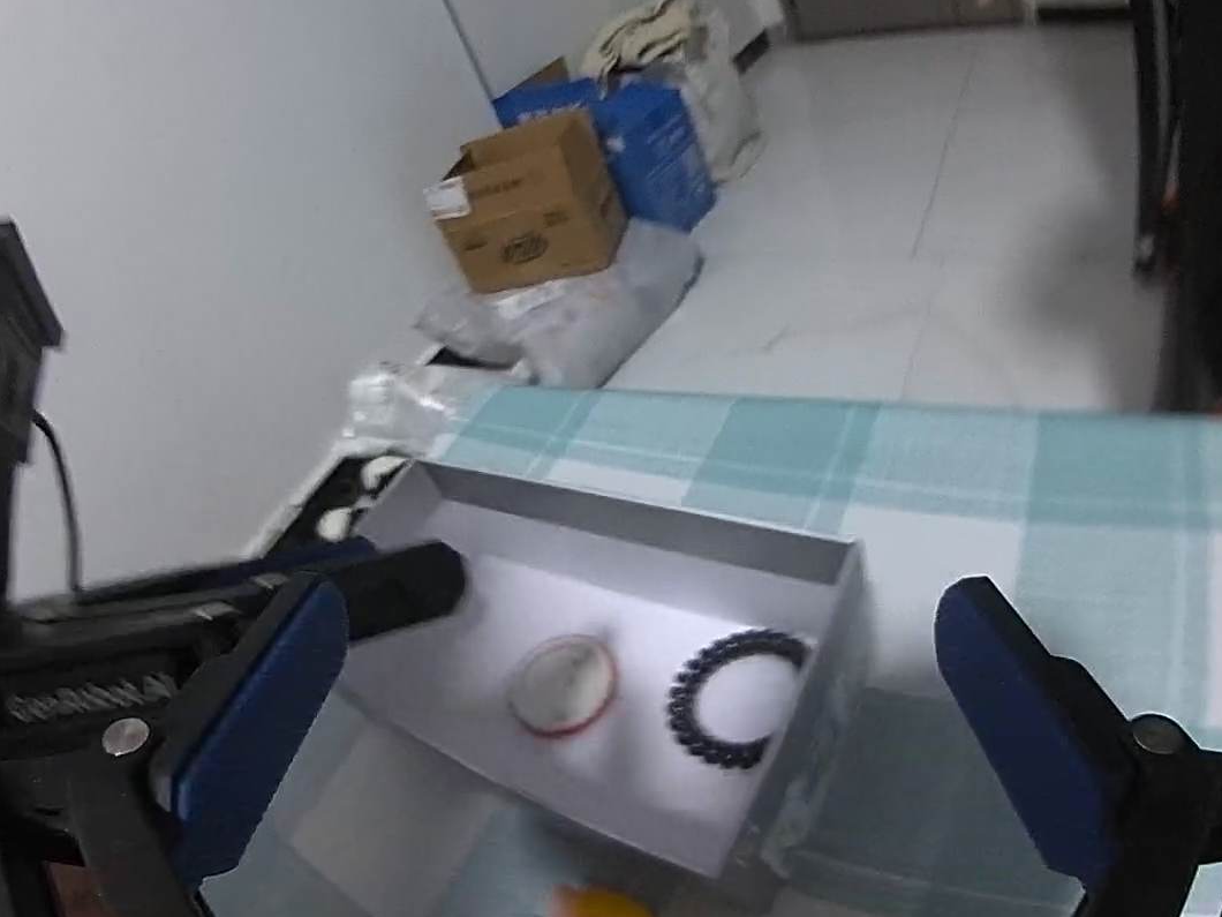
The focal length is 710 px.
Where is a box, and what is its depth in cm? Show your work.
Position in the image: (526, 205)
Opposite edges: (444, 236), (613, 179)
Size in pixels = sqrt((613 - 444)**2 + (236 - 179)**2) = 178 px
Real size ~ 29.2 cm
Depth = focal length * real size / size in pixels = 710 * 29.2 / 178 = 116.5 cm
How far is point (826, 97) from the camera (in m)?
1.785
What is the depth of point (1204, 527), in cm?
18.8
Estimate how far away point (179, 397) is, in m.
0.835
